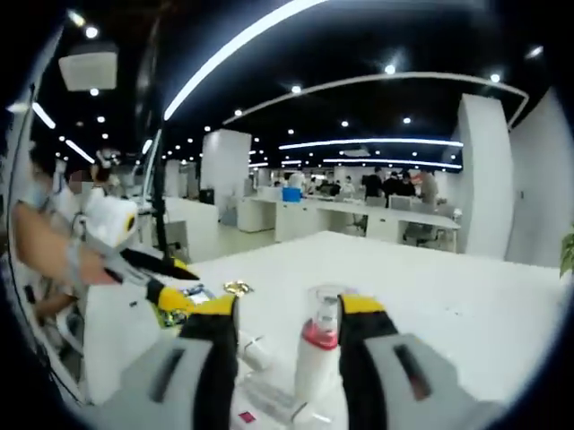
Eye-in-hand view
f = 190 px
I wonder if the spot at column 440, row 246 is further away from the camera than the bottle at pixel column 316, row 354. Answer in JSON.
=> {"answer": true}
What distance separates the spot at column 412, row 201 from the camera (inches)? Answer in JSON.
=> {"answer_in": 99.7}
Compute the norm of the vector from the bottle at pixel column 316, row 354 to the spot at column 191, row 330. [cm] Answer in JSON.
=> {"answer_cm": 11.2}
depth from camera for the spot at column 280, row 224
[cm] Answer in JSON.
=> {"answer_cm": 302.7}
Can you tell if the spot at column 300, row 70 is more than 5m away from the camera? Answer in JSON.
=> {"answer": false}
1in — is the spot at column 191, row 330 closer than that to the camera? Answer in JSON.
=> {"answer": false}
